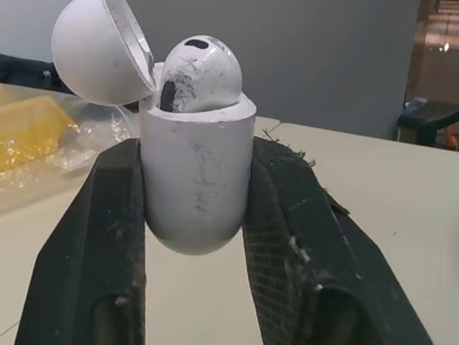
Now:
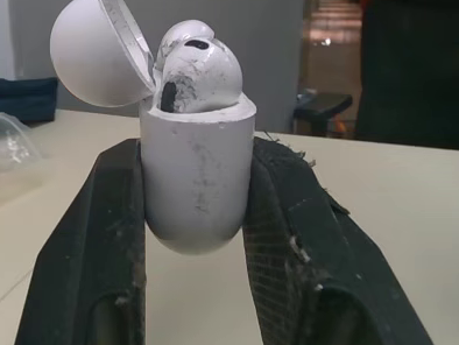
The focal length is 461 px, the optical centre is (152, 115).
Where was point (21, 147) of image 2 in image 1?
[123, 129]
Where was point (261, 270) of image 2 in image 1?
on the gripper
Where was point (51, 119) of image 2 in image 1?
hidden
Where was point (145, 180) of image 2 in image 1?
on the gripper
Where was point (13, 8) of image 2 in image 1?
hidden
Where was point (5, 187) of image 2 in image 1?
hidden
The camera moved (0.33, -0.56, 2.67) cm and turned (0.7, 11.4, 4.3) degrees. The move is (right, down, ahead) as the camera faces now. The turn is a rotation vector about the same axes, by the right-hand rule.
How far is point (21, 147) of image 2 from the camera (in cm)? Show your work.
In image 1: (123, 129)
Lens distortion: small
Corrected for the turn = (123, 129) rotated by (-0.7, -11.4, -4.3) degrees = (30, 141)
Parallax in x = 30 − 21 = 9 px, too small to triangulate
Depth by eye ≈ 51.3 cm
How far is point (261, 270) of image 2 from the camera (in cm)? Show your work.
In image 1: it moves with the camera, so can't triangulate
Depth by eye ≈ 7.5 cm
